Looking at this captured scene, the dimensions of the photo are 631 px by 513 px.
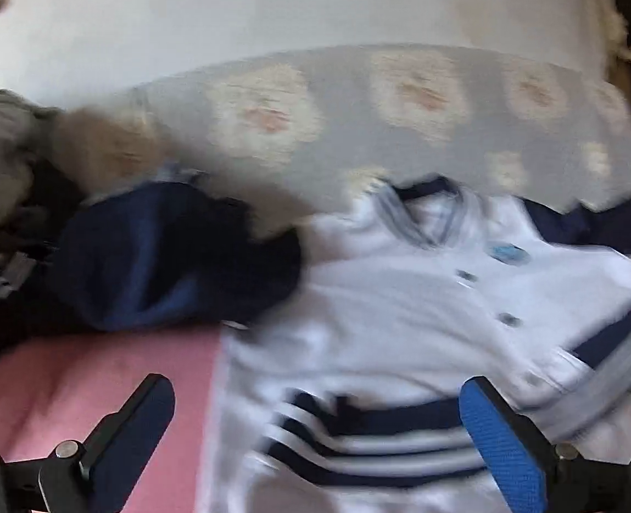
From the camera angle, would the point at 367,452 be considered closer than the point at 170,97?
Yes

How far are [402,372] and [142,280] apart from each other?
0.264 m

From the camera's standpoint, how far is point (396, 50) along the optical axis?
53.0 centimetres

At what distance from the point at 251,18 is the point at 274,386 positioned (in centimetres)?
64.9

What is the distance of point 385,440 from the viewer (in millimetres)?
201

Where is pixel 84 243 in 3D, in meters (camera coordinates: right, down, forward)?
(-0.271, -0.021, 0.329)

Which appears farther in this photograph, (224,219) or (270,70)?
(270,70)

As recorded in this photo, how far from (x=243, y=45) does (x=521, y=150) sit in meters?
0.591

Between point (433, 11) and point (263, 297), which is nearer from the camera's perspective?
point (263, 297)

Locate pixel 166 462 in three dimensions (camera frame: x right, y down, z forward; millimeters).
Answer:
(-105, 141, 186)

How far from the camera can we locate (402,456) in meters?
0.186

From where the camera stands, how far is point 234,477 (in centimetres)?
17.3

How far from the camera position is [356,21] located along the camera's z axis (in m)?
0.559

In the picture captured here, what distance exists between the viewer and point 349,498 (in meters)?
0.160

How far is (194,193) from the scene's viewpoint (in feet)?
1.309

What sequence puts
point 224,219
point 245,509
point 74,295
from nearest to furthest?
point 245,509, point 74,295, point 224,219

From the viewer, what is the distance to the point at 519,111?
559mm

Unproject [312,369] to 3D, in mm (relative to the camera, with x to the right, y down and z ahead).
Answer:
(-3, 95, 273)

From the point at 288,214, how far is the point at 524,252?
0.394 metres

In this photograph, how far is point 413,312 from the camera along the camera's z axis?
0.357m

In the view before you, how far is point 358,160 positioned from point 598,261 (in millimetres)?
425

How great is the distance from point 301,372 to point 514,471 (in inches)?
8.70

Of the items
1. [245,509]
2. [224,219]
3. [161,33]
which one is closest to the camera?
[245,509]
